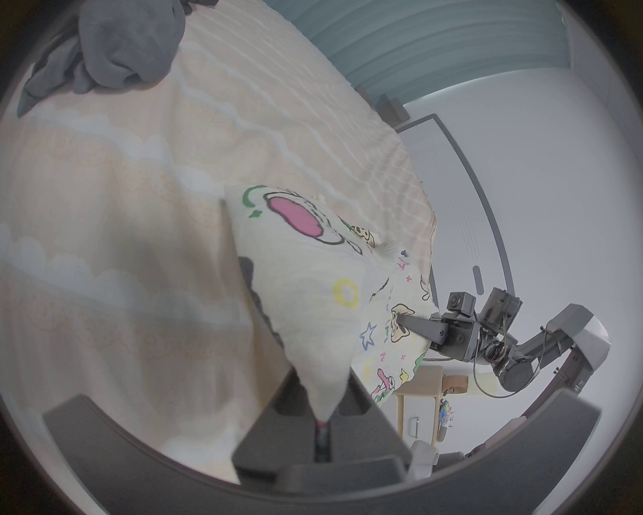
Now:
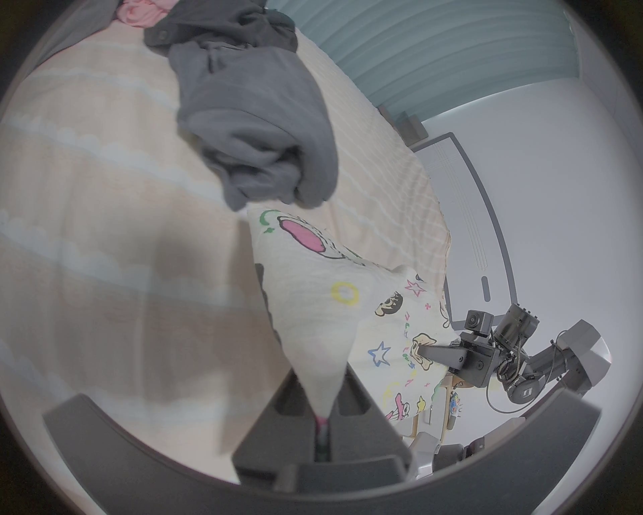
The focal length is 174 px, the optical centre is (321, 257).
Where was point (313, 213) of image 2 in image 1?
[121, 99]
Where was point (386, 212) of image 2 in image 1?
[335, 154]
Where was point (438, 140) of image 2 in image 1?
[420, 122]
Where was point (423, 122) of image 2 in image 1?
[405, 105]
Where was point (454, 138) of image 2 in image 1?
[438, 120]
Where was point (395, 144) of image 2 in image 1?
[369, 115]
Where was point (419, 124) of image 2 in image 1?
[400, 107]
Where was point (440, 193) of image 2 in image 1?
[423, 175]
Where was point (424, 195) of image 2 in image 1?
[402, 168]
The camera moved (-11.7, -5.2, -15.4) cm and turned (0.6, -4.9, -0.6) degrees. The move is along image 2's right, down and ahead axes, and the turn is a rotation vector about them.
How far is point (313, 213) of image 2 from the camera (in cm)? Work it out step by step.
Same point in image 1: (121, 99)
Lens distortion: too large to triangulate
Depth by eye ~ 20.9 cm
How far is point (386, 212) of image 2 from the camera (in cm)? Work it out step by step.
Same point in image 1: (335, 154)
Lens distortion: too large to triangulate
Depth by eye ~ 41.1 cm
